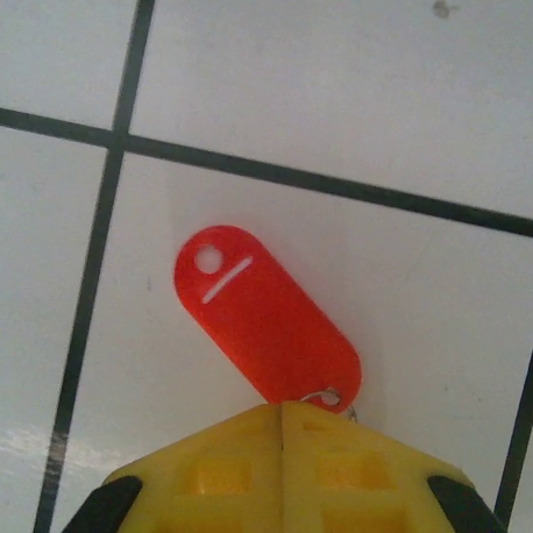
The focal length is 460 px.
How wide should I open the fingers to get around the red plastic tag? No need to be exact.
0.02 m.
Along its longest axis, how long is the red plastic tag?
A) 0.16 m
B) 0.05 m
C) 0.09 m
B
